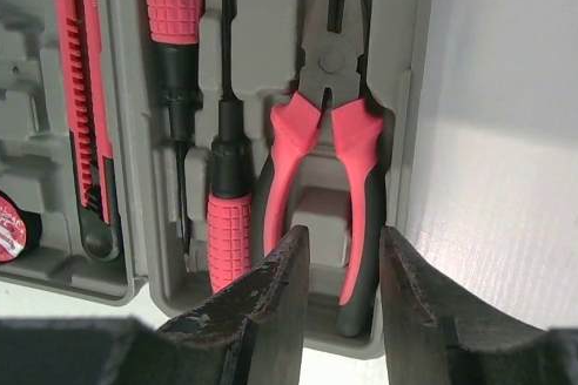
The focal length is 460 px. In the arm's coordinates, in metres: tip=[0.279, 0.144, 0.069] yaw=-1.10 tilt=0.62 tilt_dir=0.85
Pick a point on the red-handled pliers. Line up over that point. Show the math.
Red-handled pliers: pixel (334, 42)
Spot straight below the gripper: (367, 195)
Gap right in the picture ~ -0.015 m
Gap up in the picture ~ 0.058 m
Picture right, in the arm's axes = (cos(yaw), sin(yaw)) = (cos(-1.10), sin(-1.10)) = (0.454, -0.891)
Picture up, in the arm's axes = (-sin(yaw), cos(yaw)) = (0.891, 0.454)
Move = gap right * picture right + gap up * picture up = -0.015 * (0.454, -0.891) + 0.058 * (0.891, 0.454) = (0.045, 0.040) m
Target = tip + move = (0.279, 0.144) + (0.045, 0.040) = (0.324, 0.184) m
Length of the move = sqrt(0.045**2 + 0.040**2) = 0.060 m
Lined up before moving (within 0.02 m)? 0.060 >= 0.02, so no
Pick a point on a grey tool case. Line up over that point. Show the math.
Grey tool case: pixel (20, 148)
Spot straight below the gripper: (367, 195)
Gap right in the picture ~ -0.191 m
Gap up in the picture ~ 0.003 m
Picture right, in the arm's axes = (cos(yaw), sin(yaw)) = (cos(-1.10), sin(-1.10)) = (0.454, -0.891)
Picture up, in the arm's axes = (-sin(yaw), cos(yaw)) = (0.891, 0.454)
Move = gap right * picture right + gap up * picture up = -0.191 * (0.454, -0.891) + 0.003 * (0.891, 0.454) = (-0.084, 0.172) m
Target = tip + move = (0.279, 0.144) + (-0.084, 0.172) = (0.195, 0.316) m
Length of the move = sqrt((-0.084)**2 + 0.172**2) = 0.191 m
Lined up before moving (within 0.02 m)? 0.191 >= 0.02, so no
